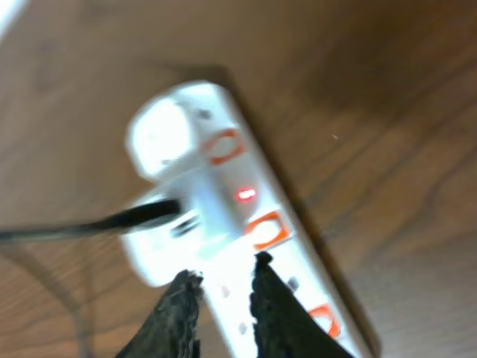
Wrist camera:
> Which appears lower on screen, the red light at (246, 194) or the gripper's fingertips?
The gripper's fingertips
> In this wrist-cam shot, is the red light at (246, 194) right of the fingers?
Yes
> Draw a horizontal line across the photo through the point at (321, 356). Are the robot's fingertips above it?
Yes
